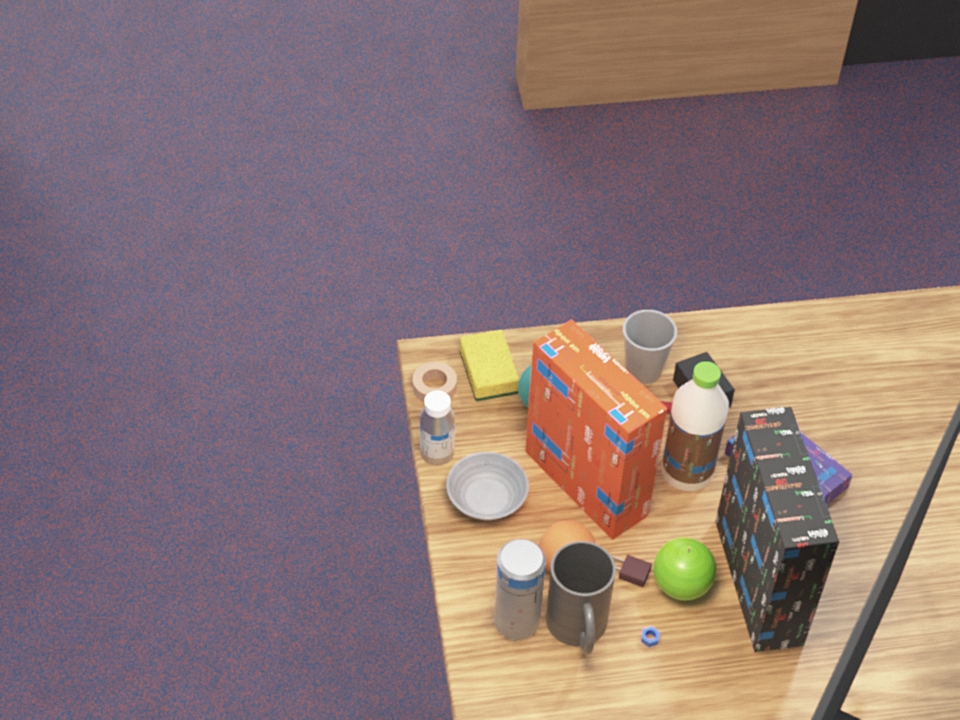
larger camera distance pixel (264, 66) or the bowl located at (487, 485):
pixel (264, 66)
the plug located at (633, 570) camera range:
1.90 m
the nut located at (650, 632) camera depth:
1.86 m
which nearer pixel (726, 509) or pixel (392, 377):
pixel (726, 509)
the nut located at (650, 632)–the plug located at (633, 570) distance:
0.08 m
